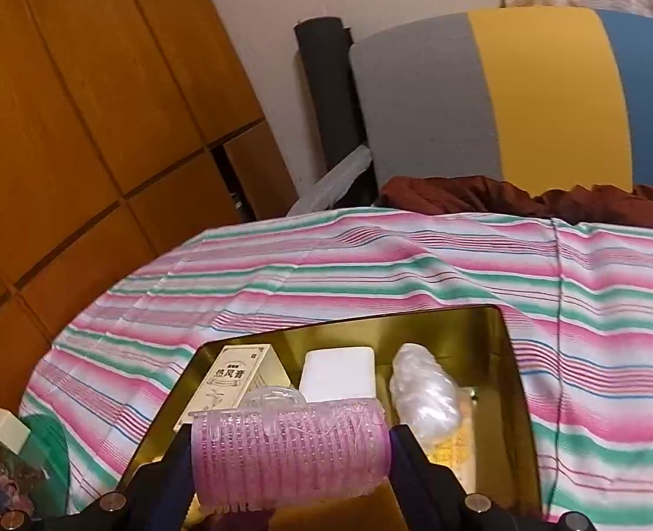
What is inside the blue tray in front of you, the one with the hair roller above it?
The tray is gold, not blue; it holds boxes and a plastic-wrapped item.
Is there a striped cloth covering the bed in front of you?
Yes, there is.
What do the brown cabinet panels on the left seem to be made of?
Wood
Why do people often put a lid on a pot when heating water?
A lid traps heat and steam, so the water boils faster.
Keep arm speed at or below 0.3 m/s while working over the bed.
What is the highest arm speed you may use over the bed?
You may move your arm at up to 0.3 m/s.
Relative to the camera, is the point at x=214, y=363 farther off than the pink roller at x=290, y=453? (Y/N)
Y
